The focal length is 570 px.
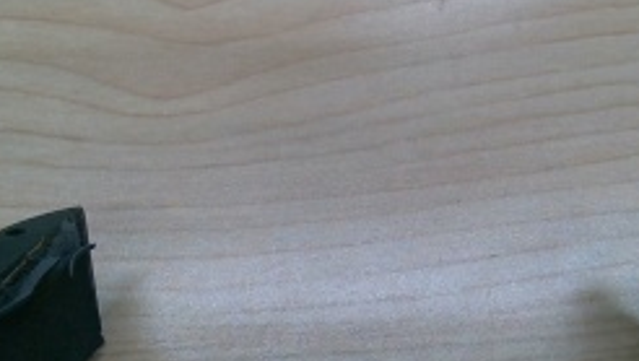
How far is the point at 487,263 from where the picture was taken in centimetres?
9.5

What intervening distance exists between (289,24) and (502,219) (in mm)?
61

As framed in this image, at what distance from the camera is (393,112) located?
0.112m

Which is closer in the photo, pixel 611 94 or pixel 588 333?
pixel 588 333

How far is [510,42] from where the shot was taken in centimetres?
12.0

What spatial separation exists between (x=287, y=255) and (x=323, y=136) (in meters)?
0.026

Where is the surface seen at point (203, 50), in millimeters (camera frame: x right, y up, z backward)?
(-24, 27, -121)

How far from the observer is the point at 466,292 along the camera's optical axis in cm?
9.3

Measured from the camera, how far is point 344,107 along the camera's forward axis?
4.43 inches

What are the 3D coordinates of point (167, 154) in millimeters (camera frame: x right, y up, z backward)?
(-29, 5, -107)

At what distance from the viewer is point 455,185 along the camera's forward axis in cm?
10.3

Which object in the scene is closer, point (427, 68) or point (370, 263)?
point (370, 263)

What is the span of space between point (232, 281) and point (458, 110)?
55 millimetres

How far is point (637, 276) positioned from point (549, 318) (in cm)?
1.7

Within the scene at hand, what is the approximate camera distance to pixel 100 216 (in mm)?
101

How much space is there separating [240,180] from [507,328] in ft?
0.174

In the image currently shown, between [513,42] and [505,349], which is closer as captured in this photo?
[505,349]

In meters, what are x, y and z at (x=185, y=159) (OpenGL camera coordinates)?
(-0.025, 0.004, -0.107)

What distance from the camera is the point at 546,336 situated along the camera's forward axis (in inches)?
3.48

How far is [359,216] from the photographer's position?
100 millimetres

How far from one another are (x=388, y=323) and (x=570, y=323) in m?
0.029
